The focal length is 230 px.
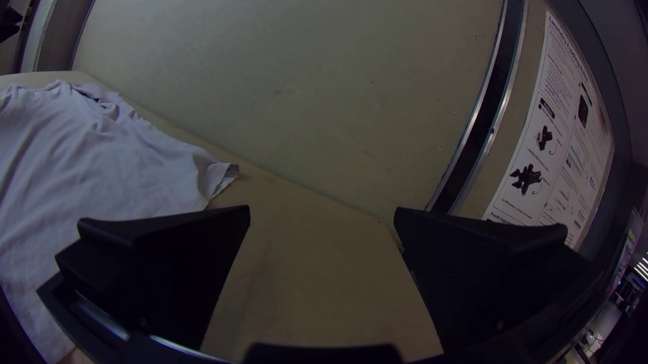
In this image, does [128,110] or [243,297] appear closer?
[243,297]

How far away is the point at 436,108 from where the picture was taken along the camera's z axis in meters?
0.540

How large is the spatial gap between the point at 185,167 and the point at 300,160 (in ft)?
0.931

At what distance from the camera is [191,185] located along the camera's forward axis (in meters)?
0.318

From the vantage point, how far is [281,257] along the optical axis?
11.17 inches

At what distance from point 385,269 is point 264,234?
0.213 metres

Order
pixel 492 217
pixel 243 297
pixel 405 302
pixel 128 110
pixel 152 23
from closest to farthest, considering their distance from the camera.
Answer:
pixel 243 297 → pixel 405 302 → pixel 128 110 → pixel 152 23 → pixel 492 217

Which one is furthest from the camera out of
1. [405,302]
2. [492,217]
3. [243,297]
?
[492,217]

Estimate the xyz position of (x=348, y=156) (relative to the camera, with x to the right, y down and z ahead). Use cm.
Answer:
(6.3, 0.5, 56.5)

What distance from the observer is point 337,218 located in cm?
48.1

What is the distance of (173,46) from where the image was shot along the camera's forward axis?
500 mm

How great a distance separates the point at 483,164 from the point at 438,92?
9.92 inches

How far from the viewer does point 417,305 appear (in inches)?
11.05

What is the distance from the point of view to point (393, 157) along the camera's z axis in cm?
56.6

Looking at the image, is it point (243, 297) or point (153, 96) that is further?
point (153, 96)

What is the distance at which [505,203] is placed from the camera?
0.576m

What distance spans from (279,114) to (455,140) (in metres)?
0.468

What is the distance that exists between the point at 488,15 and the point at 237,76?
2.470ft

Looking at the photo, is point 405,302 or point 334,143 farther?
point 334,143

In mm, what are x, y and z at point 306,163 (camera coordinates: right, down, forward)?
(-41, 24, 568)

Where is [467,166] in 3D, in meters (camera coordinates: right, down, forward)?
(0.410, 0.037, 0.567)

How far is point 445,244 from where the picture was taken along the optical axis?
67 millimetres

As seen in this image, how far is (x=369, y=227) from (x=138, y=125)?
581 mm
